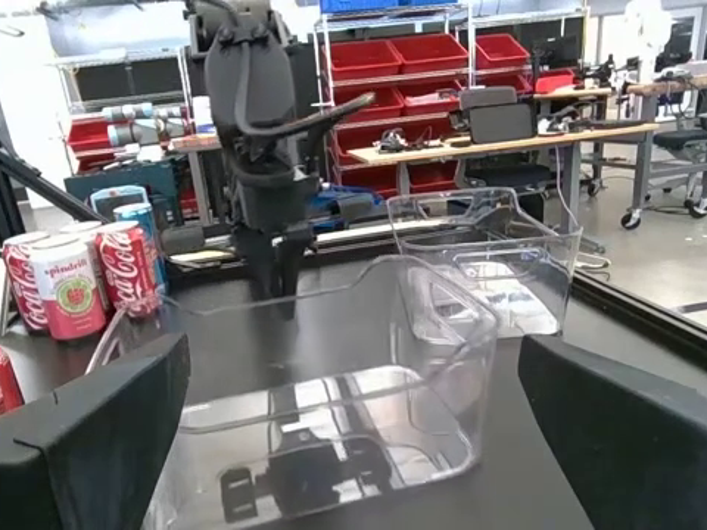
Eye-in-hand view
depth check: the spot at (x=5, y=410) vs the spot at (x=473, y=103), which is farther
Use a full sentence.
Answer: Between the spot at (x=473, y=103) and the spot at (x=5, y=410), the one that lies farther from the camera is the spot at (x=473, y=103).
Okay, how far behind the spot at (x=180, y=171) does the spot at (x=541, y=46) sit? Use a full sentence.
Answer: The spot at (x=541, y=46) is more remote from the camera than the spot at (x=180, y=171) by 0.94 m.
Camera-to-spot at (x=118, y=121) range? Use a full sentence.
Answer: Relative to the camera, the spot at (x=118, y=121) sits at a depth of 2.47 m.
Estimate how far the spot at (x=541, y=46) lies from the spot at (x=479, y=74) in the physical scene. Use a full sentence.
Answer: The segment joining the spot at (x=479, y=74) and the spot at (x=541, y=46) has a length of 0.54 m.
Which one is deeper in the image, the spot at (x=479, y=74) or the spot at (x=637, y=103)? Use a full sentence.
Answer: Of the pair the spot at (x=637, y=103) and the spot at (x=479, y=74), the one farther out is the spot at (x=479, y=74).
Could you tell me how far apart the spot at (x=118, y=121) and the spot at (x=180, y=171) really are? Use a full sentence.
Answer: The spot at (x=118, y=121) and the spot at (x=180, y=171) sit about 0.41 m from each other.
